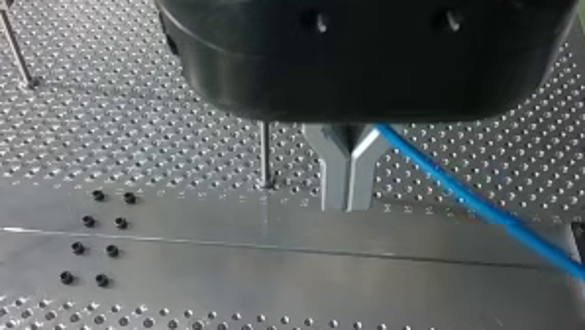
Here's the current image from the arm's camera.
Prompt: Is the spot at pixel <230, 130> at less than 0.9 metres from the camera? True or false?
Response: true

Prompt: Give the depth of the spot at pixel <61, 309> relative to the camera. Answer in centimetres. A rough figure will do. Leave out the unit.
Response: 50

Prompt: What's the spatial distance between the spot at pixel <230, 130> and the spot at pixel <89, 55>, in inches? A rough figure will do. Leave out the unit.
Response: 8

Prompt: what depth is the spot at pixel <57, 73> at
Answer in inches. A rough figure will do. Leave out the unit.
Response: 27

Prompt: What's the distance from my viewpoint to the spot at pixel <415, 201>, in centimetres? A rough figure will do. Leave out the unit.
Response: 58

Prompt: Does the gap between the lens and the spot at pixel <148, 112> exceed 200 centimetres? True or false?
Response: false

